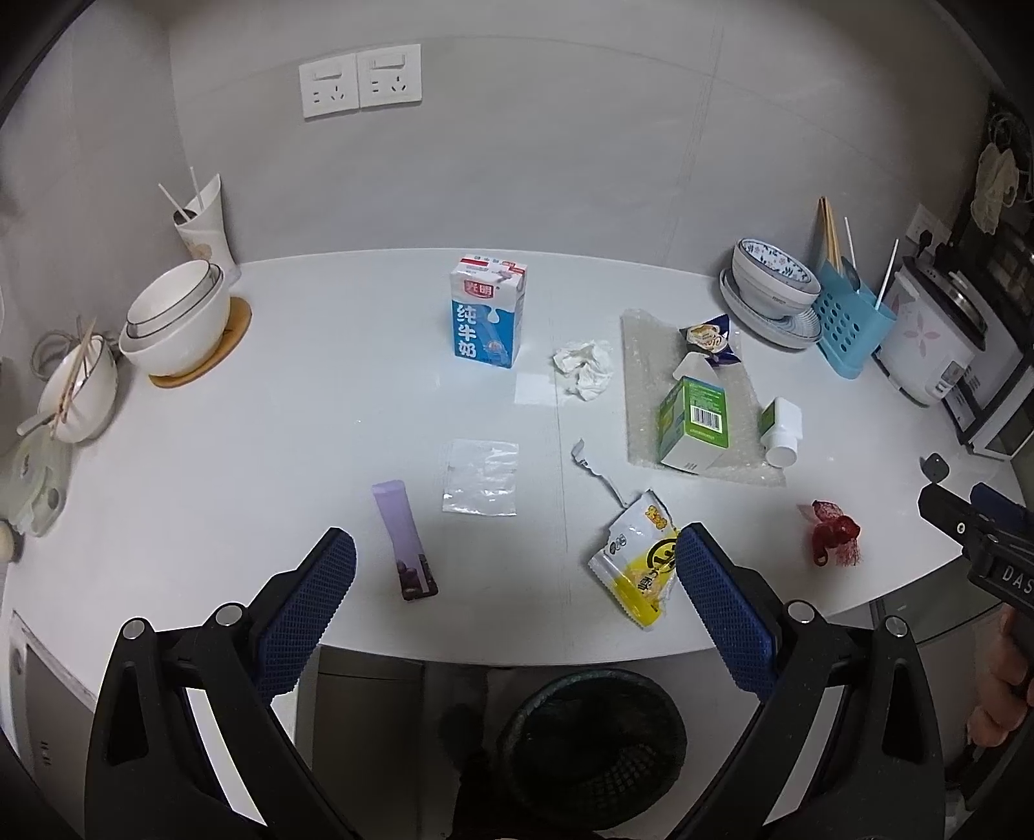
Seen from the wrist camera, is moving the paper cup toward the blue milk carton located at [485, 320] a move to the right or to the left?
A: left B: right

B

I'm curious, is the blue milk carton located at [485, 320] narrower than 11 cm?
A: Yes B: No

A

